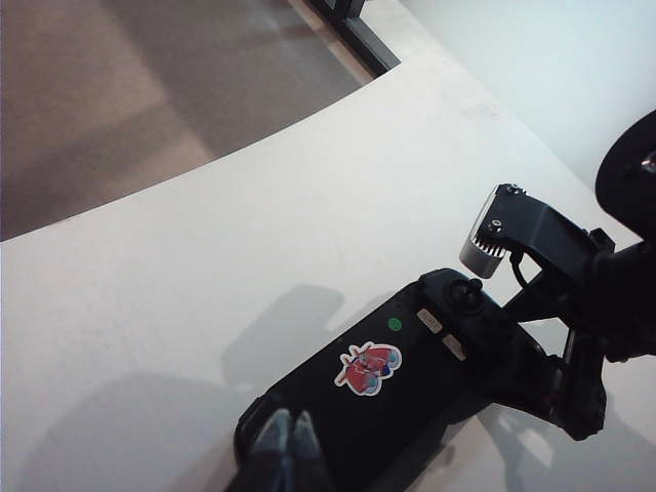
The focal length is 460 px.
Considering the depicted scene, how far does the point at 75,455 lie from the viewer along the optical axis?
262mm

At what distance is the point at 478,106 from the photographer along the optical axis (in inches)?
21.16

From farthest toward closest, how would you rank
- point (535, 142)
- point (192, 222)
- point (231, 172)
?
point (535, 142), point (231, 172), point (192, 222)

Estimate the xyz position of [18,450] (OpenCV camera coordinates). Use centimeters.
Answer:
(-17.4, 11.2, 25.4)

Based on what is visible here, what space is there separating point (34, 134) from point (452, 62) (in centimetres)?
106.9

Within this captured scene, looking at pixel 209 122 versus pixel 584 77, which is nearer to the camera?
pixel 584 77

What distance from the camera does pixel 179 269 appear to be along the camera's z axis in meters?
0.334

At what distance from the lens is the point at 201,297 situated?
0.329 meters

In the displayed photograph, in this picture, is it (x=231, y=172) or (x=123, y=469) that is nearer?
(x=123, y=469)

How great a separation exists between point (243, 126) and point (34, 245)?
3.677ft

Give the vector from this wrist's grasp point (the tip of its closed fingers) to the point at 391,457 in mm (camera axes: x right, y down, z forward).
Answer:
(42, 89, 186)

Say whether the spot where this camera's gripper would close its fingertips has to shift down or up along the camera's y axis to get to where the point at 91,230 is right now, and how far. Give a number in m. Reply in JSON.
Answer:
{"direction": "up", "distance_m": 0.050}

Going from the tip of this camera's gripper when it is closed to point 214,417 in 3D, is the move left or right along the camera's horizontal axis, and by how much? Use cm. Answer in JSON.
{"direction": "left", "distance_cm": 6.7}

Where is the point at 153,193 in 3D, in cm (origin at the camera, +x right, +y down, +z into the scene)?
(-14.1, -4.2, 35.8)

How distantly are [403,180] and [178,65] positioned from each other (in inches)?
47.66

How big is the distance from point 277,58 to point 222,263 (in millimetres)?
1375

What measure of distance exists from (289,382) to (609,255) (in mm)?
214

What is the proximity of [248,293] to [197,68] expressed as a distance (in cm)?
128.8

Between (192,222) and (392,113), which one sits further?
(392,113)

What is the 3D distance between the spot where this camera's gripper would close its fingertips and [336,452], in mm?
197

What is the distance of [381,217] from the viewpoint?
1.358ft

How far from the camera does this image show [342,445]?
0.277 m

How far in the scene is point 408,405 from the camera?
0.302 meters

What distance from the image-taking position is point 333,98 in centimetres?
154.5

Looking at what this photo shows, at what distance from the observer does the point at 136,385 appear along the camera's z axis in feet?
0.947

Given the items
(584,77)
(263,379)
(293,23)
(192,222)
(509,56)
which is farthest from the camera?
(293,23)

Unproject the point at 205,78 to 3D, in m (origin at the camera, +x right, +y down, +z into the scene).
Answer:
(-0.398, -0.513, 1.418)
